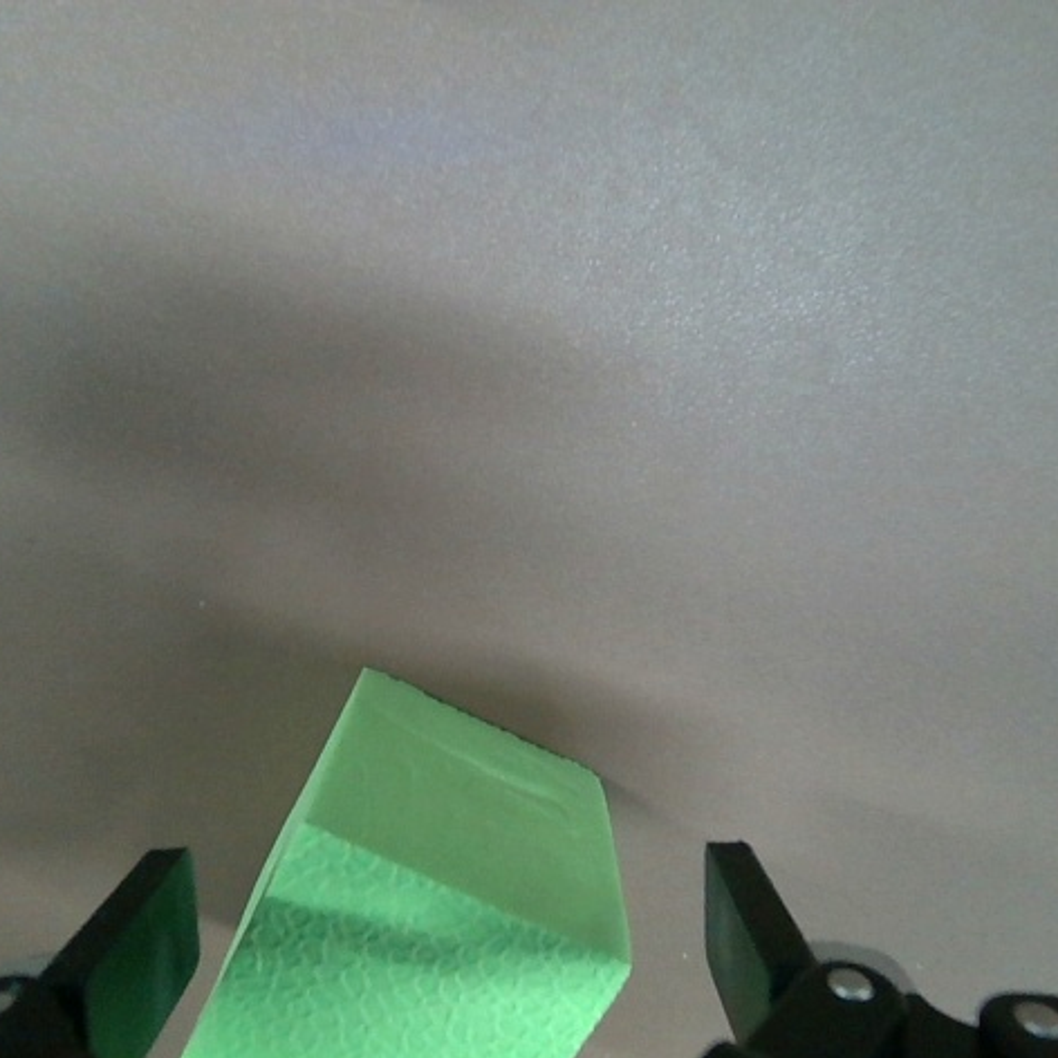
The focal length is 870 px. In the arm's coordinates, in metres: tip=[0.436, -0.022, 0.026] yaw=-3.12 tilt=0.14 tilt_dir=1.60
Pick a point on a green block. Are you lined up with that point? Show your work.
Green block: at (438, 929)
Where the gripper would land: (452, 857)
Error right in the image ≈ -0.001 m
Error up in the image ≈ 0.011 m (measured in the arm's xy plane; from this camera angle, the point appears below the landing spot)
Image right, in the arm's axes = (cos(yaw), sin(yaw)) = (cos(-3.12), sin(-3.12)) = (-1.000, -0.022)
Image up, in the arm's axes = (-sin(yaw), cos(yaw)) = (0.022, -1.000)
Move = error right × image right + error up × image up = -0.001 × (-1.000, -0.022) + 0.011 × (0.022, -1.000) = (0.001, -0.011) m
Goal = tip + move = (0.436, -0.022) + (0.001, -0.011) = (0.437, -0.033) m
Distance to move = √(0.001² + (-0.011)²) = 0.011 m
Lined up (within 0.02 m)? 0.011 < 0.02, so yes
